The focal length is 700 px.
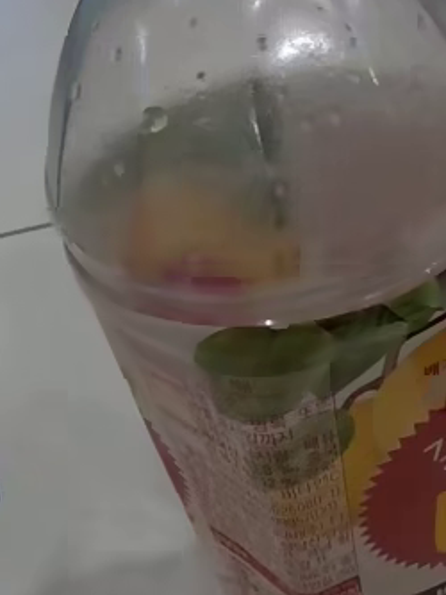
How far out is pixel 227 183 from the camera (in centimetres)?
8.1

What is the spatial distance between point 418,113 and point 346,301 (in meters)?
0.024

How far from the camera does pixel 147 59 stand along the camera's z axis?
0.081 meters

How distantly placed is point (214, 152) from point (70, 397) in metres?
0.215

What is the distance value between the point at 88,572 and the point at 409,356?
16.5 centimetres

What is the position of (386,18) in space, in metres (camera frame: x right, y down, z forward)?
(0.019, -0.033, 0.080)

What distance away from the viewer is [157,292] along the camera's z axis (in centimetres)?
9.0

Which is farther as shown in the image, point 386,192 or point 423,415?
point 423,415

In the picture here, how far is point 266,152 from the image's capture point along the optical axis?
3.13 inches

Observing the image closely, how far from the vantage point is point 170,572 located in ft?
0.721

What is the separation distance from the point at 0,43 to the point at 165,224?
54.0 cm

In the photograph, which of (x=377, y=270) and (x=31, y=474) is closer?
(x=377, y=270)

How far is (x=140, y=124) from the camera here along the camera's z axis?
0.083 m

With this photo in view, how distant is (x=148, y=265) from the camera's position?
0.088 meters

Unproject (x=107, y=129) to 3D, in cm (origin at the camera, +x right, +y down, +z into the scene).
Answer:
(-1.4, -2.1, 8.6)

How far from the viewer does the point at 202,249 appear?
0.084 m

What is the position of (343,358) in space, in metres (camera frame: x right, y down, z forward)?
(0.016, 0.008, 0.093)

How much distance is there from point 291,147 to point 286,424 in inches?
1.65

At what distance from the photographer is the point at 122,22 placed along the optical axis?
83 millimetres

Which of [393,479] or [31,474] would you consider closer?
[393,479]

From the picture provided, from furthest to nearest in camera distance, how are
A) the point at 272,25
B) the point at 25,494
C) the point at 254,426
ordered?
the point at 25,494
the point at 254,426
the point at 272,25

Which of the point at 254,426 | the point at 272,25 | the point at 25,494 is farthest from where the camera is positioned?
the point at 25,494

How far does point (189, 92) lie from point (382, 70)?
0.074 feet
